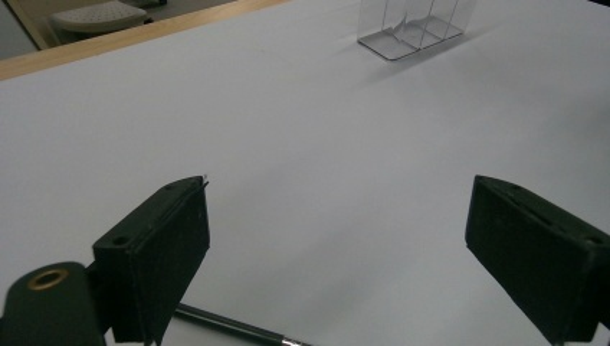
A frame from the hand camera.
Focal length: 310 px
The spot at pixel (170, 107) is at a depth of 11.0 in.
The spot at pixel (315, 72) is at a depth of 12.5 in.
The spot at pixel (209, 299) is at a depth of 6.7 in.
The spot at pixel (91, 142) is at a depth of 9.8 in.
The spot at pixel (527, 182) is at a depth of 8.8 in.
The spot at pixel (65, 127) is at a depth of 10.3 in.
